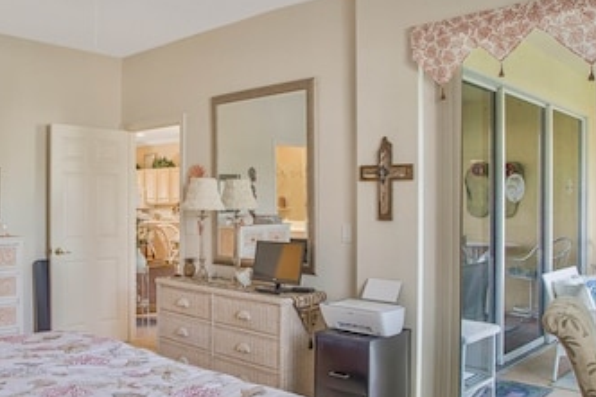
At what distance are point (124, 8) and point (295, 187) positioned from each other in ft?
5.88

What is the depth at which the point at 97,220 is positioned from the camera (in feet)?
17.1

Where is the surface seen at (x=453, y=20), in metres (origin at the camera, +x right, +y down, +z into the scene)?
(0.84, -0.99, 3.47)

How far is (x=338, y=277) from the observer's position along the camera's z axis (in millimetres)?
4071

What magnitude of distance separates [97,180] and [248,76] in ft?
5.77

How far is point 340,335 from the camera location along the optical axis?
351 cm

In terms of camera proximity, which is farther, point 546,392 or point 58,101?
point 58,101

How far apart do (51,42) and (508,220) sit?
155 inches

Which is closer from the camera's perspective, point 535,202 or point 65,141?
point 535,202

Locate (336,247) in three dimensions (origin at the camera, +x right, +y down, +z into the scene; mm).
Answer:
(244, 326, 4086)

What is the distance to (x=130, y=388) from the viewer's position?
2.08 m

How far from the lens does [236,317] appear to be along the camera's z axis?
3.94 m

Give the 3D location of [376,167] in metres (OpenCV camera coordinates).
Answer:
(0.47, -0.19, 3.79)

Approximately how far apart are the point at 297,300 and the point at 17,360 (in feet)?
6.08

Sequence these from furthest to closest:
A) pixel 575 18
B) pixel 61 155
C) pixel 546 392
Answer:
1. pixel 61 155
2. pixel 546 392
3. pixel 575 18

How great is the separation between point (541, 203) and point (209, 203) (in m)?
2.23

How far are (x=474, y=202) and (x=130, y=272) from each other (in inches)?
126

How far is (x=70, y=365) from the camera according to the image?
2.33 meters

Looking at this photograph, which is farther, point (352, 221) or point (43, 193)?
point (43, 193)

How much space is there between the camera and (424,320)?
11.9 ft

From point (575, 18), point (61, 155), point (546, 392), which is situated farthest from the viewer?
point (61, 155)

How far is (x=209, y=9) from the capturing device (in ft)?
14.2

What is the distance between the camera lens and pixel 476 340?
3.69 meters
